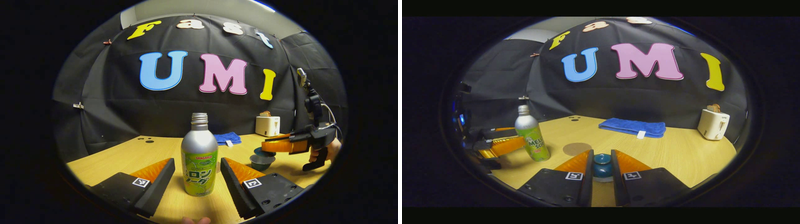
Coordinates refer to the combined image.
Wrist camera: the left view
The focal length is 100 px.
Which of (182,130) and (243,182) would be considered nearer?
(243,182)

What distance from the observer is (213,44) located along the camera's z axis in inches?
18.50

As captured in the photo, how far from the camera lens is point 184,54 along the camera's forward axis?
45.3 centimetres

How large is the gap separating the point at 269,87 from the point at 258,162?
26.16 inches

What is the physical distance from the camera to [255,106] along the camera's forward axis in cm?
61.7

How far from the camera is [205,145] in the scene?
5.22 inches

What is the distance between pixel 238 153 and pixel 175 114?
14.64 inches

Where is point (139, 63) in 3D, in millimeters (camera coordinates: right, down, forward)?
(-342, -322, 412)

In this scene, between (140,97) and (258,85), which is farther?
(258,85)

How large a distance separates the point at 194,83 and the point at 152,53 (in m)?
0.325

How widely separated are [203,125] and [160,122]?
0.433 m

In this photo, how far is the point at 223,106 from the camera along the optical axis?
0.566 metres

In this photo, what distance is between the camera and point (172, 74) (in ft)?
1.523

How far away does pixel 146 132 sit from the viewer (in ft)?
1.696

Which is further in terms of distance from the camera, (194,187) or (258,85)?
(258,85)

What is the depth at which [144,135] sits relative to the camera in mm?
521

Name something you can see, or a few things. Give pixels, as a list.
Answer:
- upright water bottle (199, 162)
- teacup (262, 162)

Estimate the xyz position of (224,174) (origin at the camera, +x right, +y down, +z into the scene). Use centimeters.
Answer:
(3.2, 9.6, 11.3)
